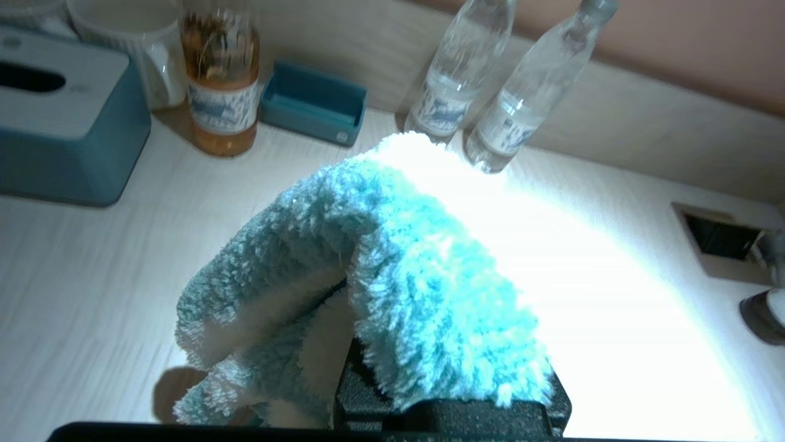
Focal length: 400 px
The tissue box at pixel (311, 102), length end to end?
roughly 12cm
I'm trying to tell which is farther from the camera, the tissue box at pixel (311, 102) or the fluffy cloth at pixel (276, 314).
the tissue box
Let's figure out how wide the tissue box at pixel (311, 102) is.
roughly 7cm
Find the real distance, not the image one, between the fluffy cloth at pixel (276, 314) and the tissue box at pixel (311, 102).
roughly 41cm
